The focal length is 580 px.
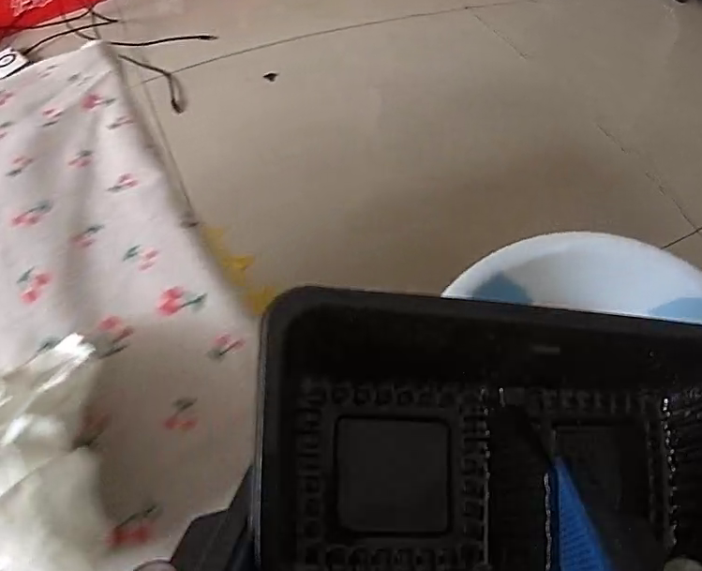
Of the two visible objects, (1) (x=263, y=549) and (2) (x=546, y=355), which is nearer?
(1) (x=263, y=549)

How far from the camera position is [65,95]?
0.29 m

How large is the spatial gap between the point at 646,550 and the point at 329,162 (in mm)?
671

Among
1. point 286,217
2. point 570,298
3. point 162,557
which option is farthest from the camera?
point 286,217

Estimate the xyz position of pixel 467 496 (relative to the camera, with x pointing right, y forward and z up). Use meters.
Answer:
(0.023, 0.111, -0.043)

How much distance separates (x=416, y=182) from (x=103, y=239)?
1.687 feet

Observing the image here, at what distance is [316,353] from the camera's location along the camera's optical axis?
0.11 meters

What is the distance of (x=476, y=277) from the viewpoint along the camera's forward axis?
240 mm

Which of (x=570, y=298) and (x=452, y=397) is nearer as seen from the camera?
(x=452, y=397)

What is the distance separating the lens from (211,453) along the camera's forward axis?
0.19m

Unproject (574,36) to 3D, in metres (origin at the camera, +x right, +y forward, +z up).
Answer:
(0.408, 0.961, 0.480)

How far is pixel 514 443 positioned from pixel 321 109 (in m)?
0.72

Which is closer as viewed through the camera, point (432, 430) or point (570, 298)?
point (432, 430)

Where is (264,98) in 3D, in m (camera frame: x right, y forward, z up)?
(-0.126, 0.786, 0.264)

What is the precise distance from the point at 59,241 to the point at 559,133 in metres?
0.72

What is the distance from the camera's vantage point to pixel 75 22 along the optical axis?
91.8 centimetres

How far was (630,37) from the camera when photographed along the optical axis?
987 millimetres

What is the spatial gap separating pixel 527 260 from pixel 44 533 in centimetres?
21.5

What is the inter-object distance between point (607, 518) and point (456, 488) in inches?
1.31

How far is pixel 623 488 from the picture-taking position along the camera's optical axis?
4.86 inches

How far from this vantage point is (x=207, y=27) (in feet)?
2.95

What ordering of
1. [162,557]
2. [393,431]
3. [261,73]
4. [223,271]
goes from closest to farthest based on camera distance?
[393,431] < [162,557] < [223,271] < [261,73]

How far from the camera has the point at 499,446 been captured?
11.6 cm
